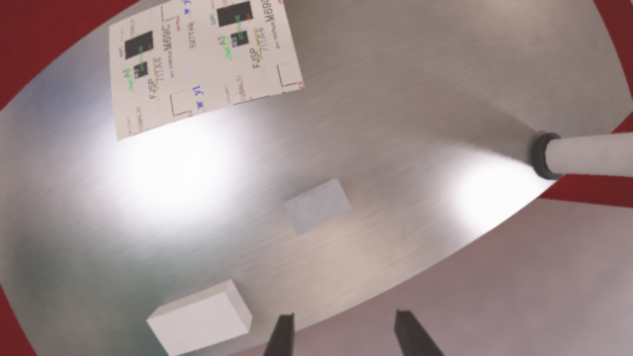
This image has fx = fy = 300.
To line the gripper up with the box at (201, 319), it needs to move 16.5 centimetres left.
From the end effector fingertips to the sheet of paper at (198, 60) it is 41.1 centimetres.
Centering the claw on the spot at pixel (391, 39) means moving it 10.6 centimetres right and 21.1 centimetres up.
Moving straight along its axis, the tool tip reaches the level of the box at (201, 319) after 22.7 centimetres.
